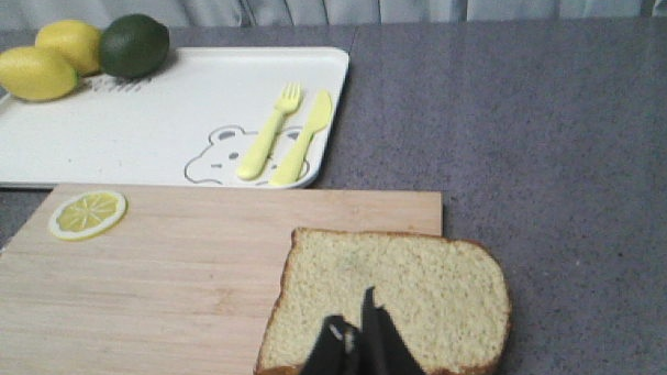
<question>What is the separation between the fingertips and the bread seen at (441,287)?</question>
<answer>~0.221 m</answer>
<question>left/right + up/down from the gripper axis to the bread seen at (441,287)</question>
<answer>right by 0.052 m and down by 0.091 m</answer>
